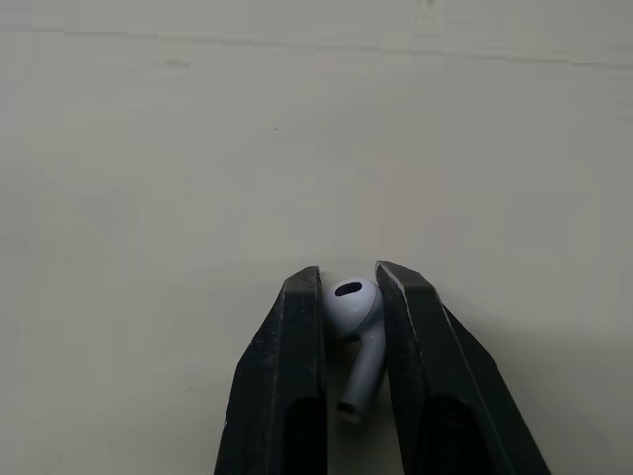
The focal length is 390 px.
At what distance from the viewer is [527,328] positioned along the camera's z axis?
0.306 feet

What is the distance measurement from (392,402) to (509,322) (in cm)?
3.8

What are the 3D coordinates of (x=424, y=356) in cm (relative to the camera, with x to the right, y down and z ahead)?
(1.8, 1.9, 6.2)

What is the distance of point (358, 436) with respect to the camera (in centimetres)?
8.0

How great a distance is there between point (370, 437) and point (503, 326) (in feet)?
0.137

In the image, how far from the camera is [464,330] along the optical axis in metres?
0.070

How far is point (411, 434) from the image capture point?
0.065m

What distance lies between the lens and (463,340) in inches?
2.63

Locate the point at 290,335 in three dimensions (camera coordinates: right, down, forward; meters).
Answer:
(-0.005, 0.017, 0.067)

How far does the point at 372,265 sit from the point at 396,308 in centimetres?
2.6

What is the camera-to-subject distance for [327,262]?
104 mm

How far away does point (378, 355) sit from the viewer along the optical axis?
82 mm

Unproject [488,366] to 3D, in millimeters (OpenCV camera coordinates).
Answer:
(29, 21, 64)

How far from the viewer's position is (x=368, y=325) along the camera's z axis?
86mm

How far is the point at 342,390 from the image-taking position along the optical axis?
0.082 m
